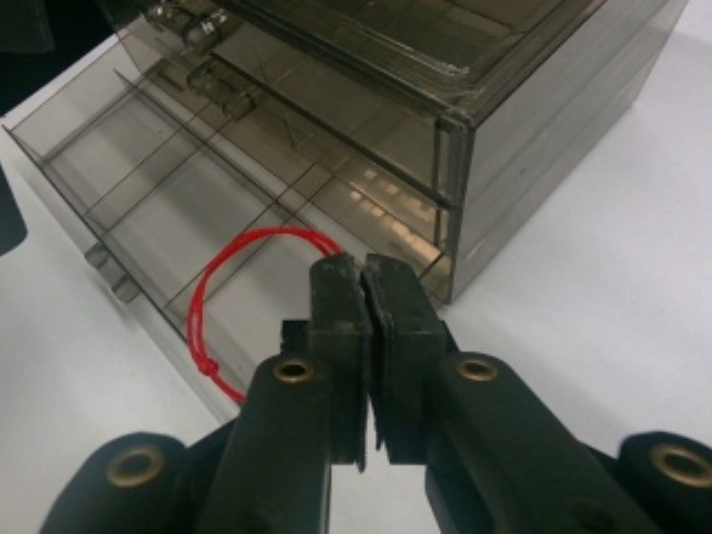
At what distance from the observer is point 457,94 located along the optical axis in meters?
0.108

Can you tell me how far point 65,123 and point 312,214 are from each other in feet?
0.536

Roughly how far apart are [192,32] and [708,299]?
0.676 feet

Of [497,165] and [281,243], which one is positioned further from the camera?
[281,243]

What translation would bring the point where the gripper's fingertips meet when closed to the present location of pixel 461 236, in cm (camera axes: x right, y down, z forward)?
(3.2, -1.5, 3.5)

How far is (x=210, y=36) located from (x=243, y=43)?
16 mm

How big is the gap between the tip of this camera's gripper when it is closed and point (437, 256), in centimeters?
6.3

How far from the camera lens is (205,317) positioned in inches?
8.14

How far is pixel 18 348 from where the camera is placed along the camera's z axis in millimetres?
212

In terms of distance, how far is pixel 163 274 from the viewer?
0.219 m

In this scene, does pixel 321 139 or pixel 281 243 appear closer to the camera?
pixel 321 139

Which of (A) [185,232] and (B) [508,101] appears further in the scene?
(A) [185,232]

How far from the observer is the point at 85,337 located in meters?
0.210

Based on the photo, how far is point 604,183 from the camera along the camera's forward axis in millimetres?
213

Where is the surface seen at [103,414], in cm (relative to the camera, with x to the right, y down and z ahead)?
(-10.6, 6.2, 19.3)

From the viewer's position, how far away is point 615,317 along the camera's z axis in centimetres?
18.7

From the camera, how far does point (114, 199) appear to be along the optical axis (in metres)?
0.242

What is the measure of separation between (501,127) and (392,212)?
2.26 inches

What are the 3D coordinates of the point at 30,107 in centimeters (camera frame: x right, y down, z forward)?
(-20.1, -9.8, 28.0)

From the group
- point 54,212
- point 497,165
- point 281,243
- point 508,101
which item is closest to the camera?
point 508,101

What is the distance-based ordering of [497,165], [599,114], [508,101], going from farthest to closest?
[599,114], [497,165], [508,101]

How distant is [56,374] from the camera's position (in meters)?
0.204

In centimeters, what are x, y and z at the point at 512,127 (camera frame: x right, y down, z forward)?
(3.8, -3.4, 12.3)

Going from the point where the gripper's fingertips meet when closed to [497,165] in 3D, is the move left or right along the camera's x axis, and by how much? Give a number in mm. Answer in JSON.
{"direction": "right", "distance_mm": 38}

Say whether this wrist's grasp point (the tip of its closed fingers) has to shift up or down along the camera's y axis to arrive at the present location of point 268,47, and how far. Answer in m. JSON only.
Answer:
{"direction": "up", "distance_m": 0.072}

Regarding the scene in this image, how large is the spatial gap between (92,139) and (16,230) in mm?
193

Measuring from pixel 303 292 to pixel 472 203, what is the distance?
94mm
